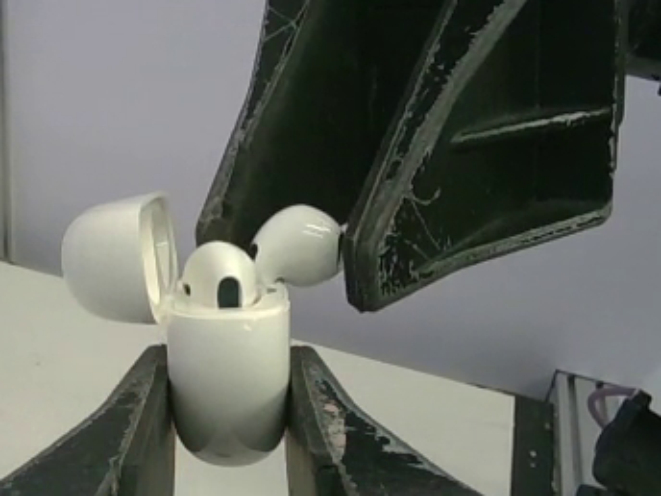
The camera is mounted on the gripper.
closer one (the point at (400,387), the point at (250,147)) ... the point at (250,147)
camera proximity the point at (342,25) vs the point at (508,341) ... the point at (342,25)
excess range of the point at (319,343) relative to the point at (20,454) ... 0.33 m
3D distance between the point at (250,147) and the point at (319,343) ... 0.78 m
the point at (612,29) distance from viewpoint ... 0.16 m
